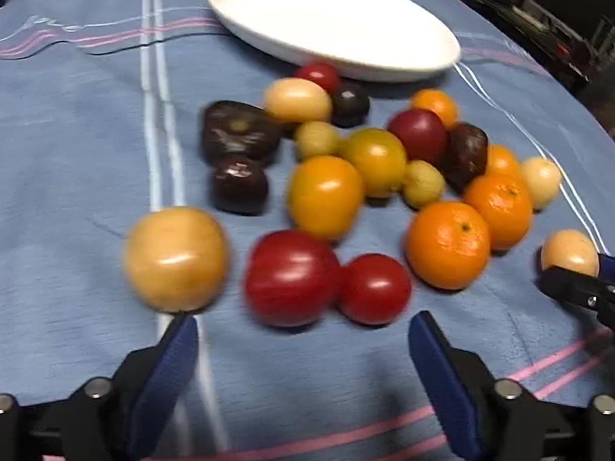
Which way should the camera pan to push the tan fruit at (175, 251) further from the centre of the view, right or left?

Right

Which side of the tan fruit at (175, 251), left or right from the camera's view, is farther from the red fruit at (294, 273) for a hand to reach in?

Left

